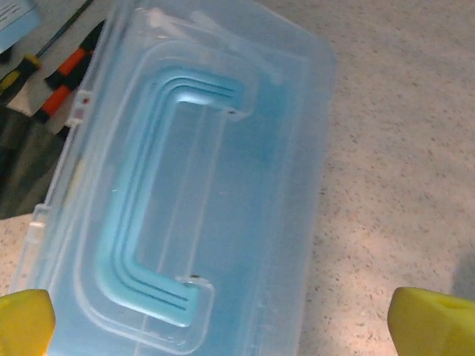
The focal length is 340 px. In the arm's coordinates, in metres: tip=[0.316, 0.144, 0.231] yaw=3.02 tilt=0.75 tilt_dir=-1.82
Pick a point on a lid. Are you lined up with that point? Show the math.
Lid: pixel (167, 245)
Going straight down, the gripper lands at: (190, 289)
Error right in the image ≈ -0.022 m
Error up in the image ≈ 0.039 m
Image right, in the arm's axes = (cos(yaw), sin(yaw)) = (cos(3.02), sin(3.02)) = (-0.993, 0.121)
Image up, in the arm's axes = (-sin(yaw), cos(yaw)) = (-0.121, -0.993)
Move = error right * image right + error up * image up = -0.022 * (-0.993, 0.121) + 0.039 * (-0.121, -0.993) = (0.017, -0.041) m
Target = tip + move = (0.316, 0.144) + (0.017, -0.041) = (0.333, 0.103) m
Distance to move = sqrt(0.017^2 + (-0.041)^2) = 0.044 m
Lined up (within 0.02 m)? 0.044 >= 0.02, so no
